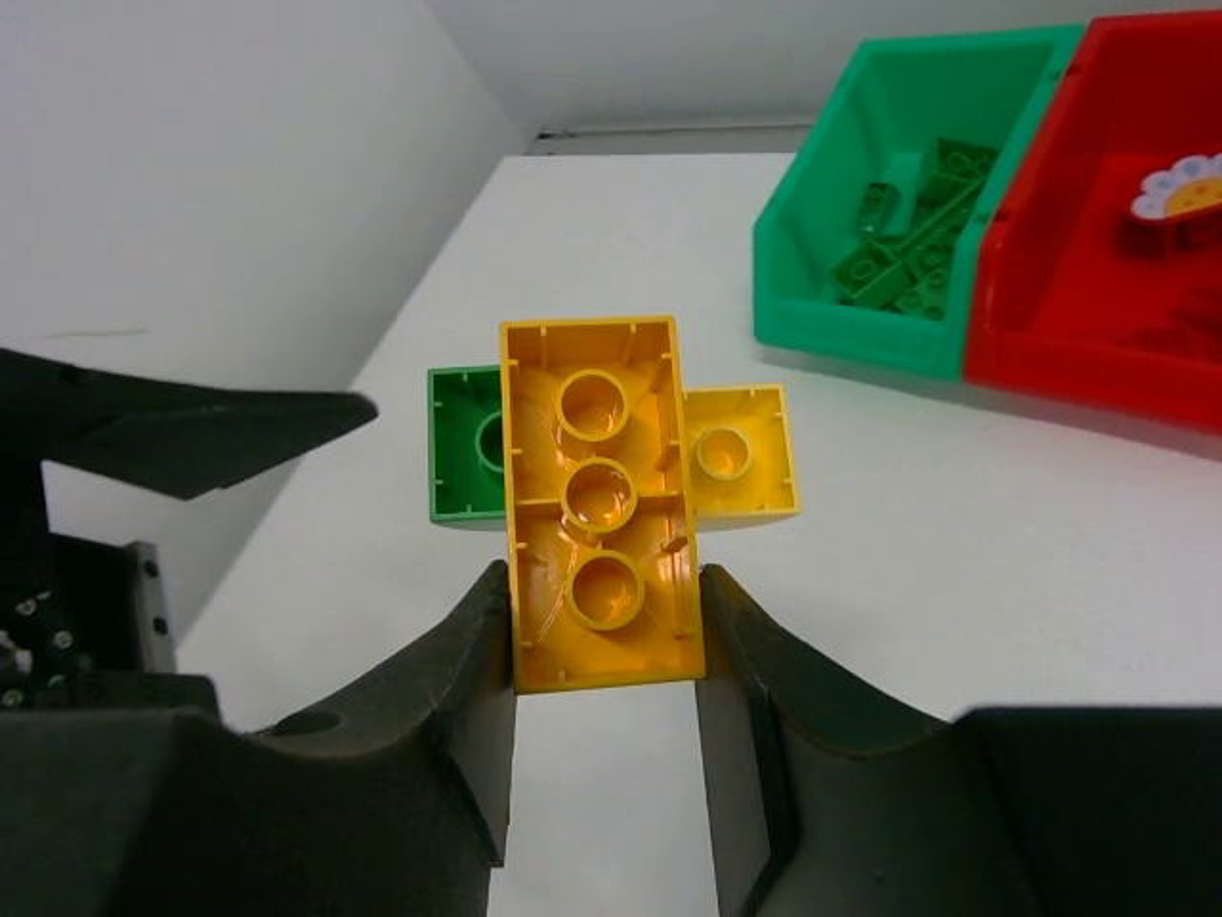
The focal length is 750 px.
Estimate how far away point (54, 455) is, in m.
0.210
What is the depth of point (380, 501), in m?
0.584
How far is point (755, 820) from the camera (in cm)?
8.0
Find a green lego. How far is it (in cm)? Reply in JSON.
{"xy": [867, 277], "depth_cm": 40.8}
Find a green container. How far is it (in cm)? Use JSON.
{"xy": [909, 94], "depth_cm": 43.6}
